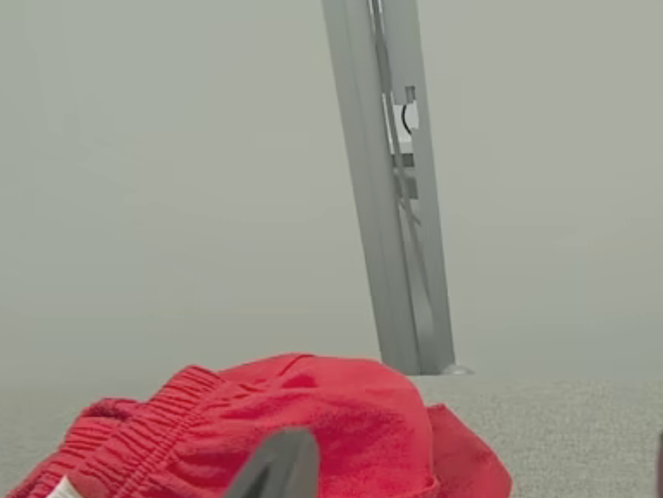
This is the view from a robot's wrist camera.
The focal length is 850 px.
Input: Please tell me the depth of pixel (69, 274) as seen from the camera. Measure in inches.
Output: About 35.4 inches.
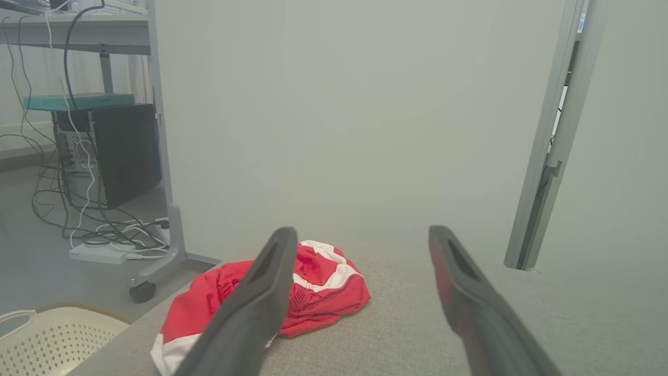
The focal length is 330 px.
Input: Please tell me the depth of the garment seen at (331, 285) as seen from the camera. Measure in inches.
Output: About 14.2 inches.
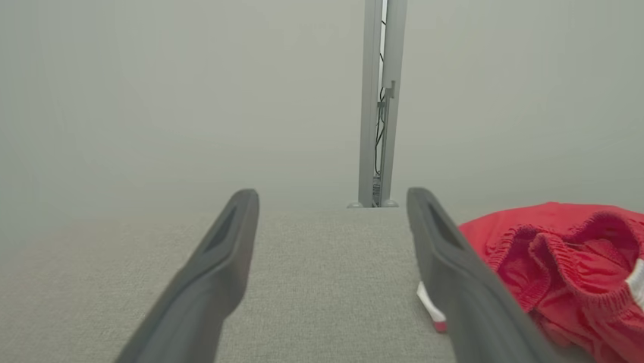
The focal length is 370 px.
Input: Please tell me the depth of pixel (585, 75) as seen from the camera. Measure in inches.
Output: About 27.5 inches.
